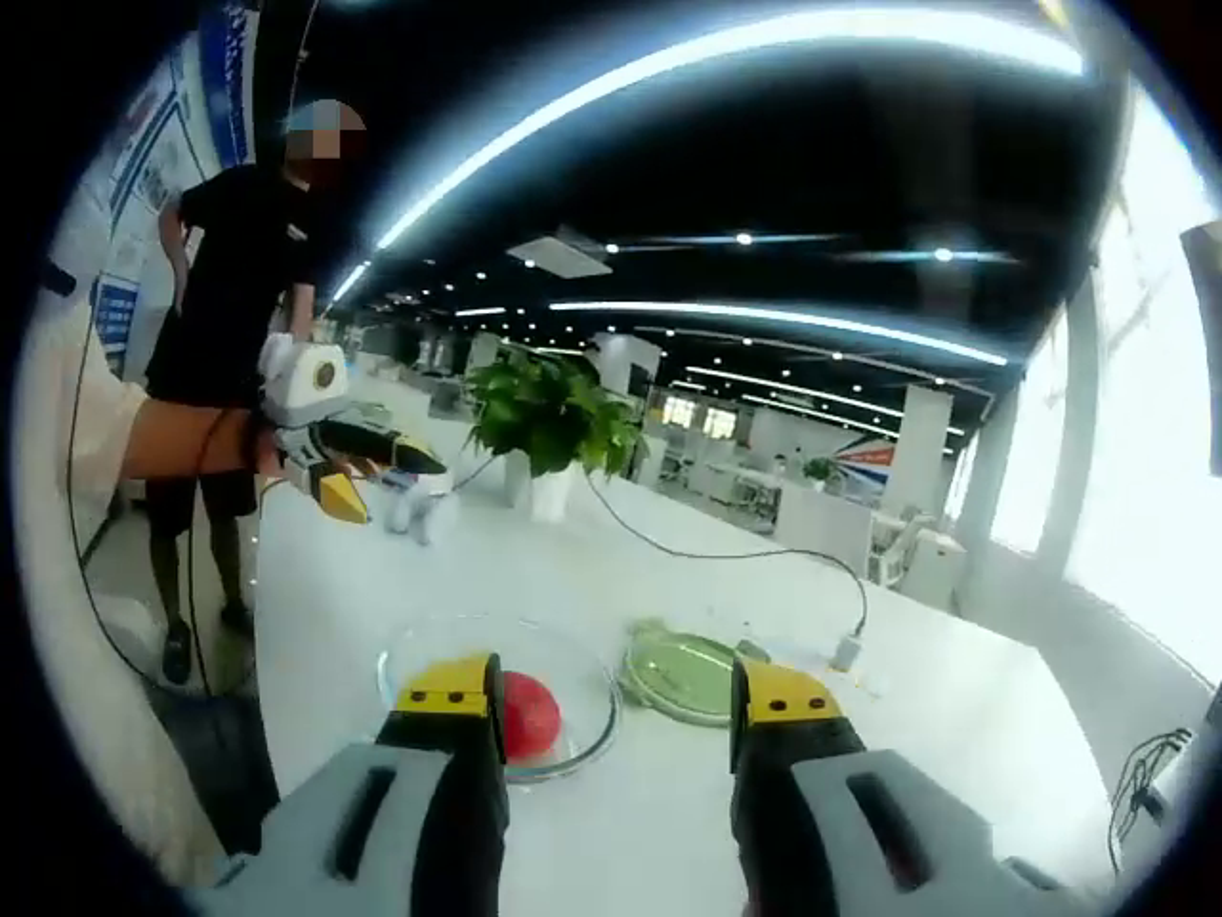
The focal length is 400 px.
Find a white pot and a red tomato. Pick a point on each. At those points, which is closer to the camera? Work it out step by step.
White pot: at (541, 497), depth ≈ 79.0 cm
Red tomato: at (531, 711), depth ≈ 22.6 cm
Comparison: 22.6 < 79.0
Answer: red tomato
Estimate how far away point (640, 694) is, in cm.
34.1
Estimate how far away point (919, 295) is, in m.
2.701
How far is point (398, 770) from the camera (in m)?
0.046
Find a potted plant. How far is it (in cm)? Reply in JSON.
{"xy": [545, 419], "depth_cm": 69.7}
